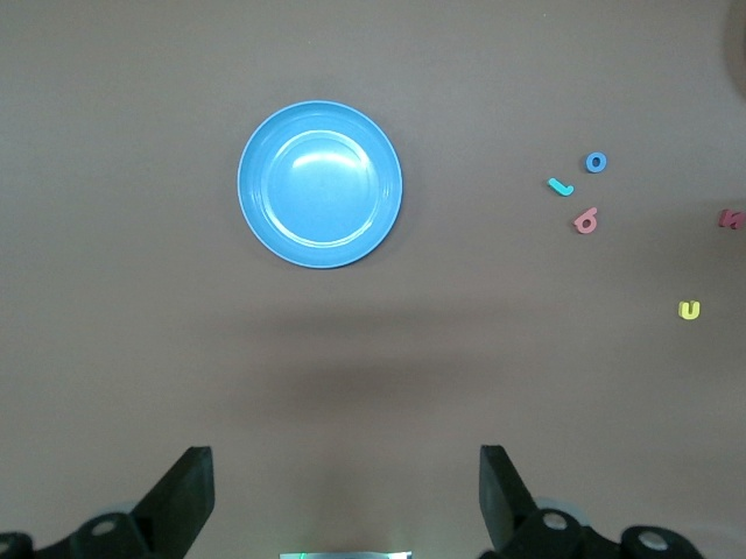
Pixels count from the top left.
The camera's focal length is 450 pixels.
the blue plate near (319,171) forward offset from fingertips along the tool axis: 411mm
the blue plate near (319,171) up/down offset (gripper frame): up by 167mm
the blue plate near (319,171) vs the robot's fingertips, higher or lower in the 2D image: higher
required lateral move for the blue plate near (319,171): left
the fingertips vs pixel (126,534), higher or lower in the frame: higher
